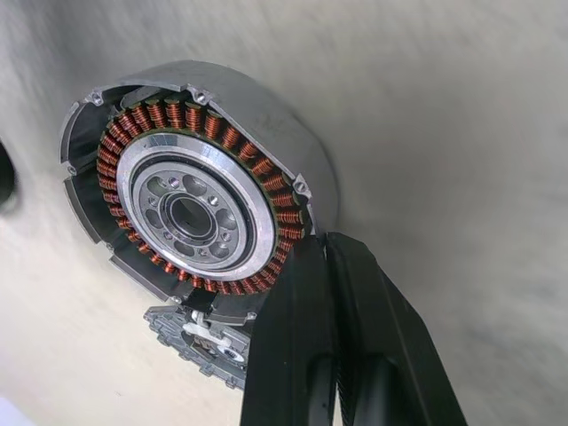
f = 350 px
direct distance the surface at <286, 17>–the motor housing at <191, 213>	70 millimetres
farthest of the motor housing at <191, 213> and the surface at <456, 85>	the motor housing at <191, 213>
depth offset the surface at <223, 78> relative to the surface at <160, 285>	-43 millimetres
